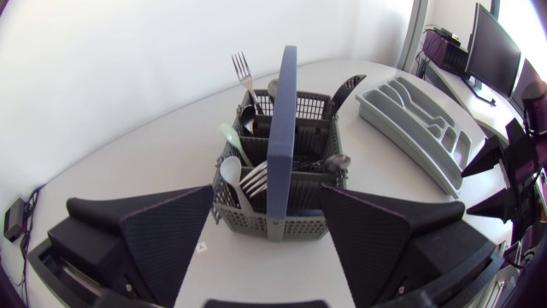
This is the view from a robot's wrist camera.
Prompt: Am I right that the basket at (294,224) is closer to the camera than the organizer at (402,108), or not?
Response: yes

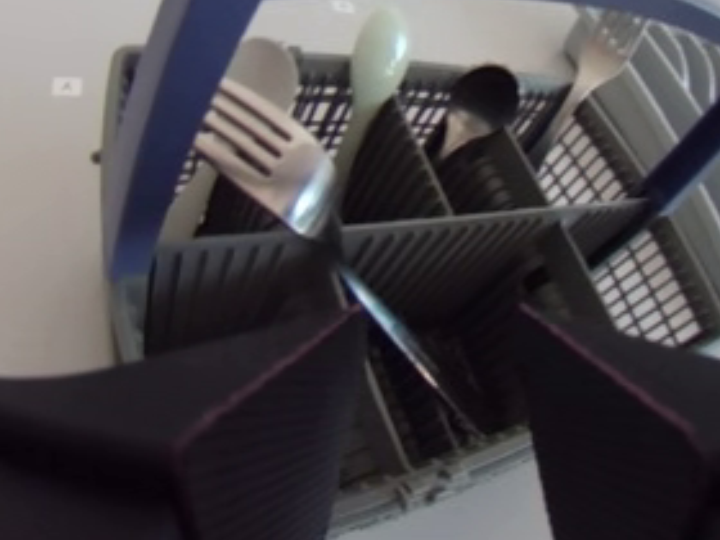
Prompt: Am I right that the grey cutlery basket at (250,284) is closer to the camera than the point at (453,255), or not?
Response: yes

